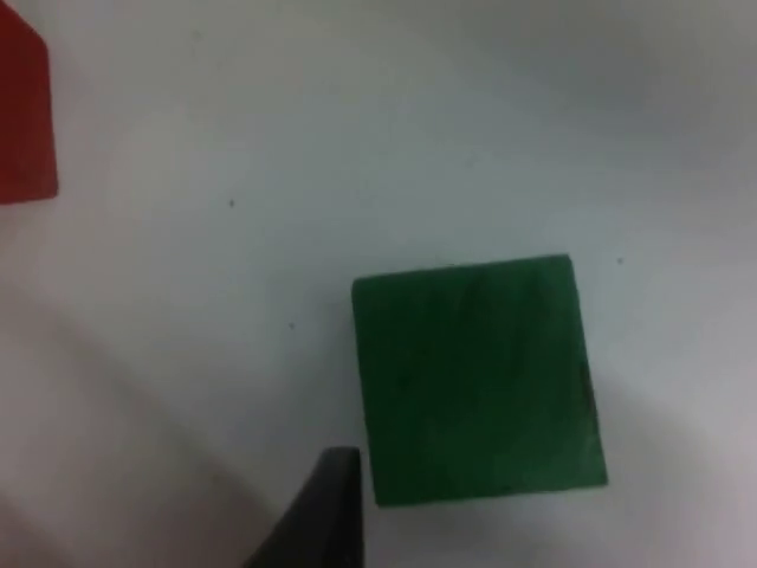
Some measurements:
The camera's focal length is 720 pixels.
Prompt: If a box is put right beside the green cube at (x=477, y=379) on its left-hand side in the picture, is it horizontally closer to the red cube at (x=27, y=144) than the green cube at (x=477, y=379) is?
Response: Yes.

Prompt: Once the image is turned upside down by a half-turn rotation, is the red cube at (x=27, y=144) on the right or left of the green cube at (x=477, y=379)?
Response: Right.

